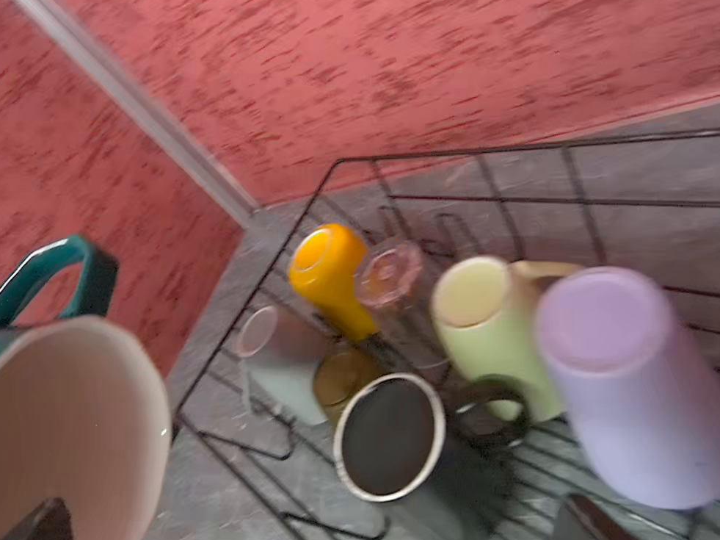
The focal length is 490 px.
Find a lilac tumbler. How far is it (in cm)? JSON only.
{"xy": [638, 396], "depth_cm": 23.3}
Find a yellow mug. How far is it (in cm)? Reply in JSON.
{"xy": [329, 272], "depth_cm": 47.3}
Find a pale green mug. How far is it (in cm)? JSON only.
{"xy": [486, 326], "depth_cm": 31.7}
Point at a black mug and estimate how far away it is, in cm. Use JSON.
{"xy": [391, 436], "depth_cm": 31.9}
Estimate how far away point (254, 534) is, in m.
0.501
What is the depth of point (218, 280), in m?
0.960
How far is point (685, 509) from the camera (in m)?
0.283
